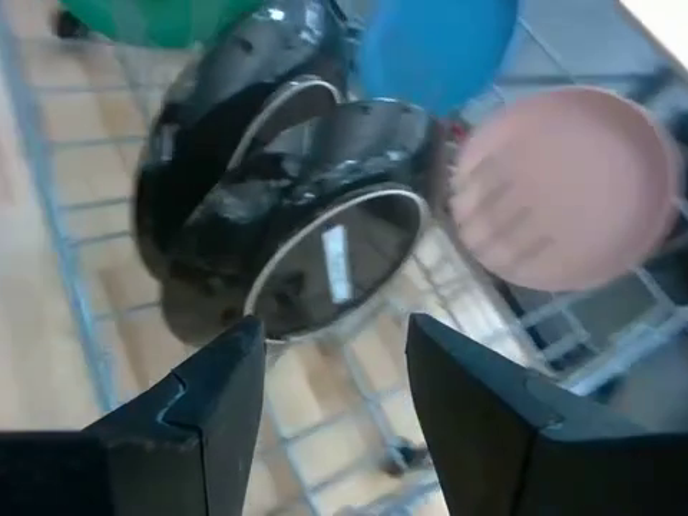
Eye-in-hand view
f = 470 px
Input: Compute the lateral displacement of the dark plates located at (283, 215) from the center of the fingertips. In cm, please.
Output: 2.3 cm to the left.
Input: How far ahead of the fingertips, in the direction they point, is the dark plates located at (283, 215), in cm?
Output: 12.9 cm.
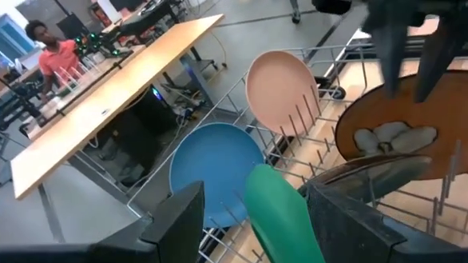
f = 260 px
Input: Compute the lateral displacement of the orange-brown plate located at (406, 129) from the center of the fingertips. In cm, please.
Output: 21.9 cm to the right.
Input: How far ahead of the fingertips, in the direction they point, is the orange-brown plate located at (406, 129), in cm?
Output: 23.2 cm.
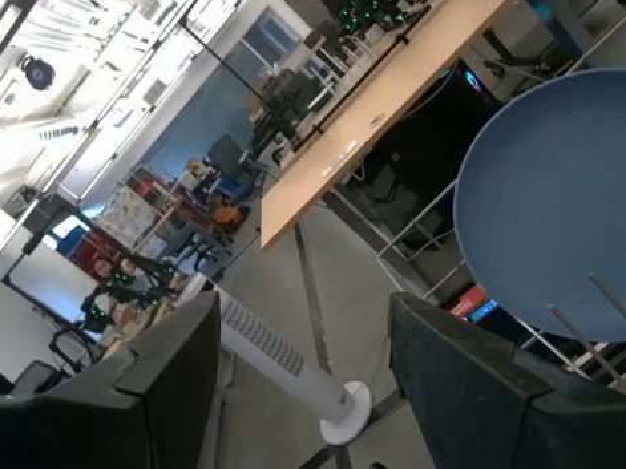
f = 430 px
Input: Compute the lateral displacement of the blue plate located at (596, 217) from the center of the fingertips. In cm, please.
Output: 22.8 cm to the right.
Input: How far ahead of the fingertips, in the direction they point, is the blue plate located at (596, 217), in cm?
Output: 20.0 cm.
